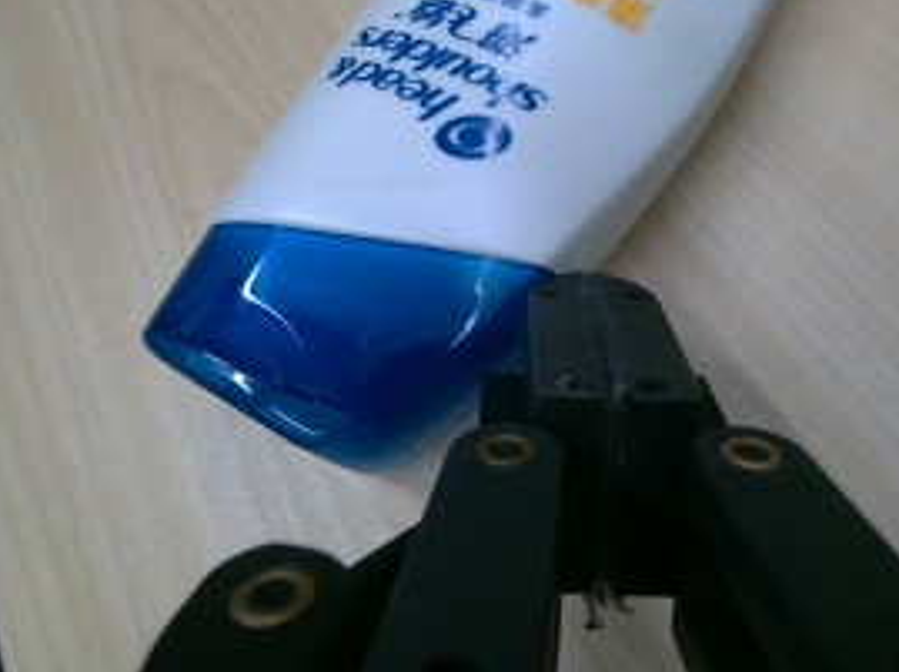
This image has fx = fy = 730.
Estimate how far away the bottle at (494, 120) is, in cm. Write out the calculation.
Physical size ≈ 5.9 cm
Endpoints: (358, 18), (630, 223)
Apparent size = √((630 - 358)² + (223 - 18)²) = 341 px
Distance from the camera = focal length · physical size / apparent size = 730 · 5.9 / 341 = 12.6 cm
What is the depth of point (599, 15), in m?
0.12
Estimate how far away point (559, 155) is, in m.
0.12
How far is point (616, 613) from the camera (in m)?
0.08
